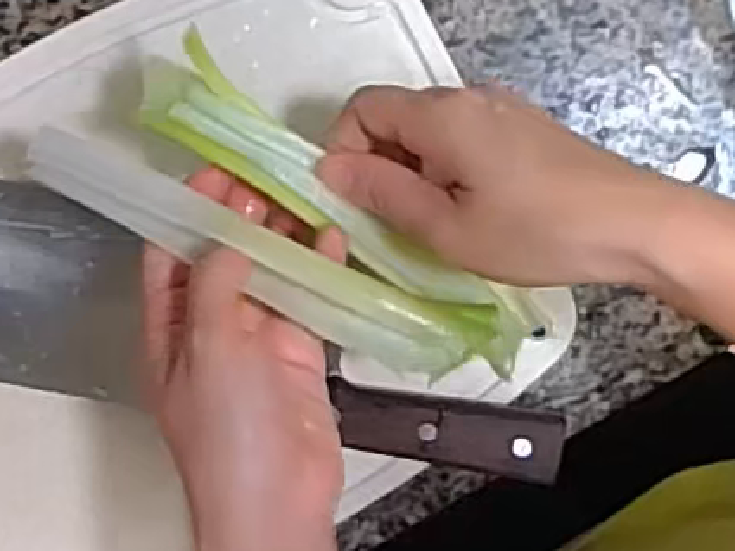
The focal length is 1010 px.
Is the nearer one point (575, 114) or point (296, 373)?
point (296, 373)

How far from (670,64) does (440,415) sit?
7.63 inches

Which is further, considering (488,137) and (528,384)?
(528,384)

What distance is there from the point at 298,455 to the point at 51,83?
0.701 ft

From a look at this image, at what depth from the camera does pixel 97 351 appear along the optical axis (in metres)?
0.468

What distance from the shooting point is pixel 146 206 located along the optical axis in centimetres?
38.3

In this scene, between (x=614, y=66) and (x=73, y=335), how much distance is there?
281 millimetres

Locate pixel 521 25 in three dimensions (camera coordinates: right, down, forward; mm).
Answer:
(70, -115, 471)

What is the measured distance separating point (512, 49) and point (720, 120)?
10.2cm

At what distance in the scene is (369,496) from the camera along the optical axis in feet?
1.561

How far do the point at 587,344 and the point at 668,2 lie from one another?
0.162 meters

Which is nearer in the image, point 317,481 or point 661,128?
point 317,481

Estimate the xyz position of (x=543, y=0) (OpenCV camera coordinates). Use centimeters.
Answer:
(8.0, -12.6, 47.0)

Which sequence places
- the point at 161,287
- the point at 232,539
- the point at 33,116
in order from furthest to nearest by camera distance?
the point at 33,116
the point at 161,287
the point at 232,539

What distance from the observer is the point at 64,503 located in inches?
18.85

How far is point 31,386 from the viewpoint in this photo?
464mm

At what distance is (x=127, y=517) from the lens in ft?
1.579

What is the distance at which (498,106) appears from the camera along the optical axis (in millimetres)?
371

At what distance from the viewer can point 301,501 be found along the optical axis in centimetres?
35.5

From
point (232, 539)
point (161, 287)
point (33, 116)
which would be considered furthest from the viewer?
point (33, 116)

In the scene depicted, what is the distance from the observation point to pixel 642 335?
49.1 centimetres

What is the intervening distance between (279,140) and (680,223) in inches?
5.94

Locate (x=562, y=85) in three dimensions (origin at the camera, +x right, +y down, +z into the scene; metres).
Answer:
(0.090, -0.088, 0.476)
